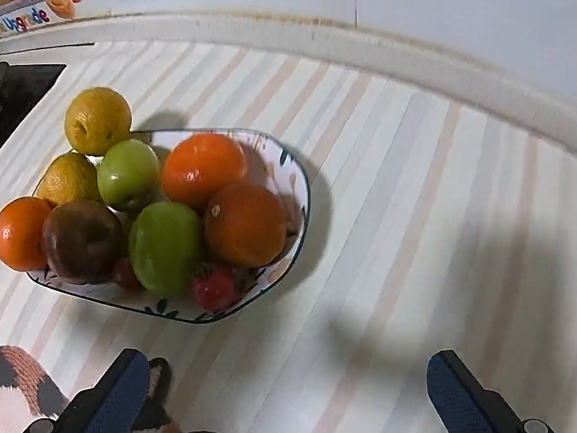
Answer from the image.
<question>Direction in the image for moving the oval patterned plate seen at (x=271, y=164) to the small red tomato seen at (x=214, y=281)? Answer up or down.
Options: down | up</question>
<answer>down</answer>
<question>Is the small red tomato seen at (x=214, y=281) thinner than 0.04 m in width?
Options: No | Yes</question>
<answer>Yes</answer>
